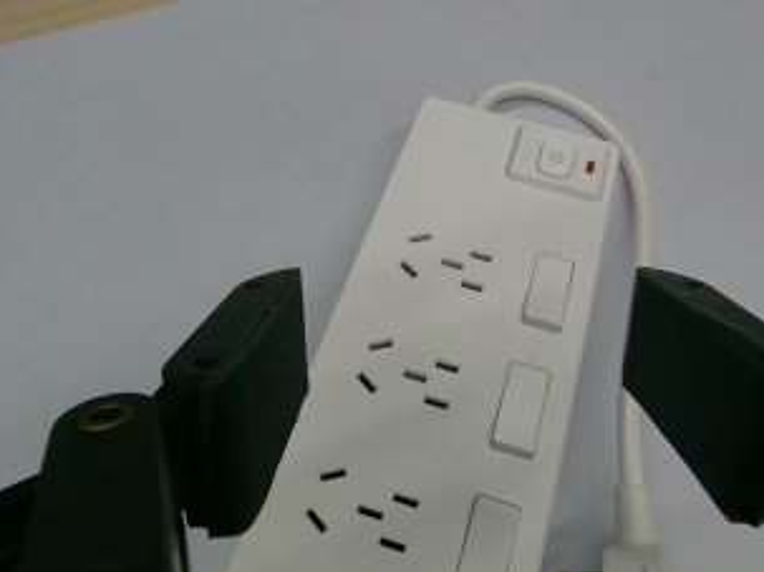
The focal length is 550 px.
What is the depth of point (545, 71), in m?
0.272
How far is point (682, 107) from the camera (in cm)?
26.5
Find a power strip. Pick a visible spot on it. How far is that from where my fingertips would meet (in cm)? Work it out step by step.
Where the fingertips would meet: pixel (478, 339), depth ≈ 11.4 cm
Power strip: pixel (402, 520), depth ≈ 16.2 cm
Forward = object depth - fingertip depth = 16.2 - 11.4 = 4.8 cm
Right of the fingertips ≈ -1.8 cm
Down from the fingertips ≈ 5.7 cm
Total distance = √(forward² + right² + down²) = √(4.8² + (-1.8)² + 5.7²) = 7.7 cm
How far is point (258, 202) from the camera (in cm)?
23.7
